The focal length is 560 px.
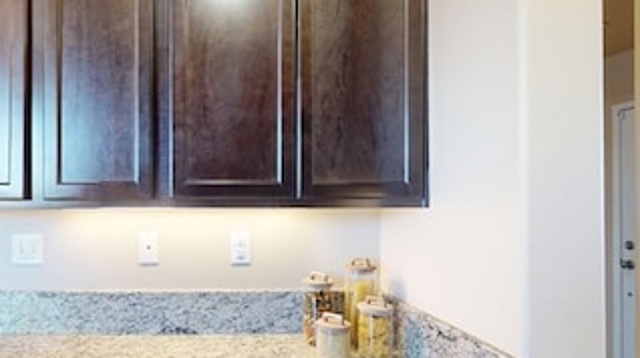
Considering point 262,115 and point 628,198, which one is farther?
point 628,198

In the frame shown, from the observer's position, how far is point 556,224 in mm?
1255

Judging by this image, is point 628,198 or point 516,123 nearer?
point 516,123

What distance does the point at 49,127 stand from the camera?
1515 mm

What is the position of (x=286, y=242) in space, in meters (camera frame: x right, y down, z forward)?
(-0.13, 0.22, 1.96)

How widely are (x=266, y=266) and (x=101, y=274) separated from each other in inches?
22.9

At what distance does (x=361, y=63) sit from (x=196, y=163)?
21.8 inches

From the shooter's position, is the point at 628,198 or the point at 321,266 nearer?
the point at 321,266

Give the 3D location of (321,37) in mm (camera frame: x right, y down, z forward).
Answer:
(-11, -406, 1643)

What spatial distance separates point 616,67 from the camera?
15.7 feet

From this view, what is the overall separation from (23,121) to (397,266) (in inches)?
49.4

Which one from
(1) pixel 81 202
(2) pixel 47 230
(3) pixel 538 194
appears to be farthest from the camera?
(2) pixel 47 230

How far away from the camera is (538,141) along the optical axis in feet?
4.14

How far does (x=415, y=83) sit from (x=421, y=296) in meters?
0.62

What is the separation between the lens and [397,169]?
1674mm

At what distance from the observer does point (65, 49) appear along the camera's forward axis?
1530 millimetres

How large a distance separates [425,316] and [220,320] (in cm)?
68

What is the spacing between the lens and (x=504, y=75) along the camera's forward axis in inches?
52.8

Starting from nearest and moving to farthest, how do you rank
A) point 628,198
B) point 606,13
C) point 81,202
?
point 81,202 → point 606,13 → point 628,198

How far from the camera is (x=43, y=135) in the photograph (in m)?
1.52

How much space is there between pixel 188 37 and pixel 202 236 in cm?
69

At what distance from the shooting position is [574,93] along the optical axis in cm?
128

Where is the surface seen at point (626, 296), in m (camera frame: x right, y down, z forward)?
(2.18, 0.88, 4.62)
